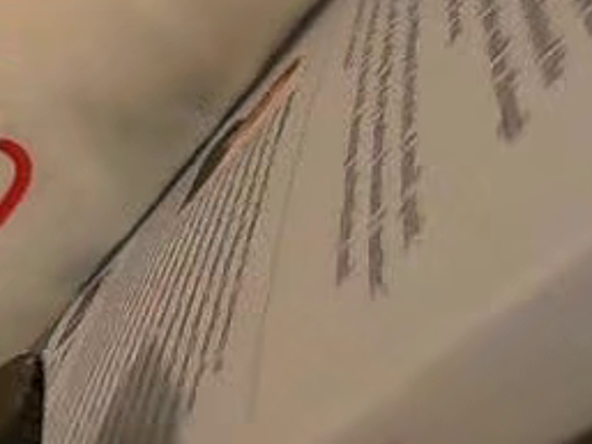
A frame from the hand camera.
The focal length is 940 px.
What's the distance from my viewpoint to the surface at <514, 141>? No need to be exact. 7cm.
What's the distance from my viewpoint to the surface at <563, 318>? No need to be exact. 7cm.
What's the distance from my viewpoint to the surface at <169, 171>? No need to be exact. 19cm.
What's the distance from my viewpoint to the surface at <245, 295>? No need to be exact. 10cm.
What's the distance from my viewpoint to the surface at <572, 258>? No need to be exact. 7cm.
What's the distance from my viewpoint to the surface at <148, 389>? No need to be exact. 11cm.
